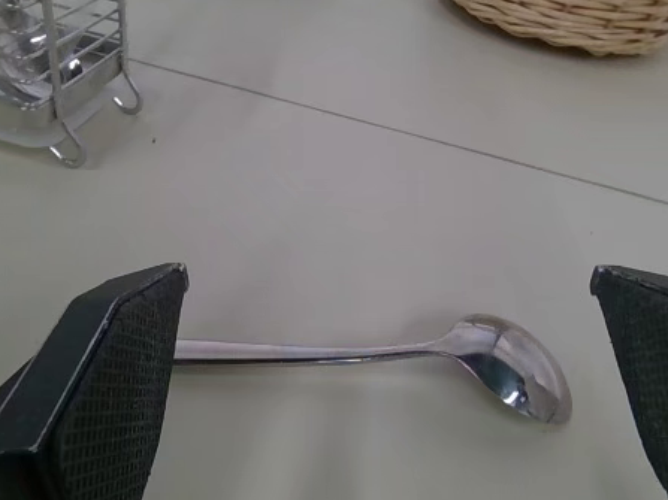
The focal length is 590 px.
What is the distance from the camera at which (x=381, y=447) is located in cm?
15.7

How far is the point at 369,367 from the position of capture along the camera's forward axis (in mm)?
177

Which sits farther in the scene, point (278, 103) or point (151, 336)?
point (278, 103)

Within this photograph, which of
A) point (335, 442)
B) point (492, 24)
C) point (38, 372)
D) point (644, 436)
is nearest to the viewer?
point (38, 372)

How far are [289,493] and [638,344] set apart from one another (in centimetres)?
8.8

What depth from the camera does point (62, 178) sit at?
22.3cm

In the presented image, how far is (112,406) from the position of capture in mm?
68

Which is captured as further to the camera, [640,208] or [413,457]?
[640,208]

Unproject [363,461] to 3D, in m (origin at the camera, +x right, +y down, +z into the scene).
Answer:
(0.008, 0.055, 0.153)

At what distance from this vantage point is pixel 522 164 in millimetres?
306

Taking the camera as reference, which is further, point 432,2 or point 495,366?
point 432,2

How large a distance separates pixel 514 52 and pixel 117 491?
45.4 cm

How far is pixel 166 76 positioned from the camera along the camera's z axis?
0.301 metres

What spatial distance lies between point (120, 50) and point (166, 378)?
20.3 cm

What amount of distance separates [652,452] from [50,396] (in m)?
0.081

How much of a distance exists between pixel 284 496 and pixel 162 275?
0.075m

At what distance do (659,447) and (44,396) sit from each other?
3.19 inches

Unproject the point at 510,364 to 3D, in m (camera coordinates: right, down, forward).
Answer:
(0.051, 0.034, 0.176)

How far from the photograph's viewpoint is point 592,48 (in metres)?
0.456

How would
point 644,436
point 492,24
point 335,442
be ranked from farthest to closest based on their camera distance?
point 492,24, point 335,442, point 644,436

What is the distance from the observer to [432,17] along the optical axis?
0.481 metres

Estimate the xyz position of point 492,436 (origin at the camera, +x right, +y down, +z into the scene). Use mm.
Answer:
(43, 51, 163)

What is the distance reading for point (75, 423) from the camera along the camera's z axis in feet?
0.197
